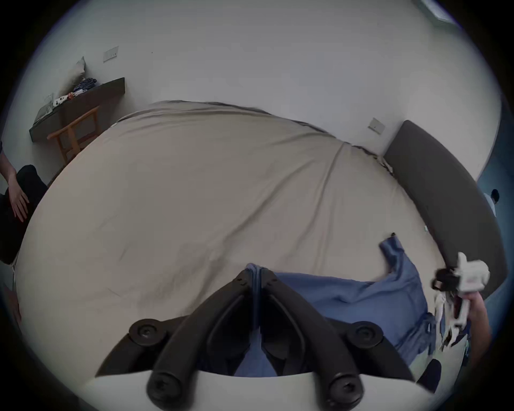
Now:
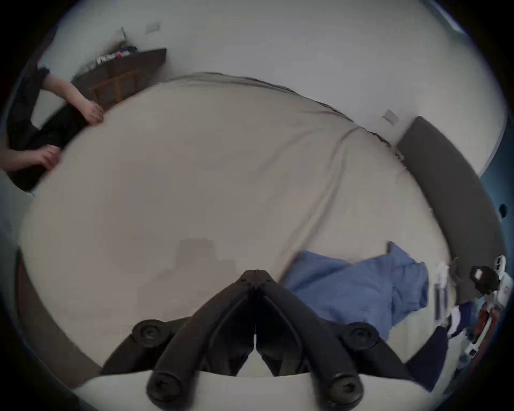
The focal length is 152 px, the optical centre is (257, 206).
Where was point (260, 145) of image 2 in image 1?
[205, 237]
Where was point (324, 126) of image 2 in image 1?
[302, 161]
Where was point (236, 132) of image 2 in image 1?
[174, 214]
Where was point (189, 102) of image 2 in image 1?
[130, 155]
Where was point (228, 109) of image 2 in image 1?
[172, 163]
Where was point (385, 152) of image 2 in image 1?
[375, 173]
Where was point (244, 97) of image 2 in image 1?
[200, 133]
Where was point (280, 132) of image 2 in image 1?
[238, 196]
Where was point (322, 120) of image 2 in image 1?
[299, 152]
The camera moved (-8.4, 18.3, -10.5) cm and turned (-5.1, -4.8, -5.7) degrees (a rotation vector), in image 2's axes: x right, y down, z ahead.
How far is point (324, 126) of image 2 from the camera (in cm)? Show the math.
In image 1: (302, 161)
Lens distortion: too large to triangulate
Depth by eye ~ 60.9 cm
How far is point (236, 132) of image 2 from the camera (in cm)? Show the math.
In image 1: (174, 214)
Lens distortion: too large to triangulate
Depth by eye ~ 39.4 cm
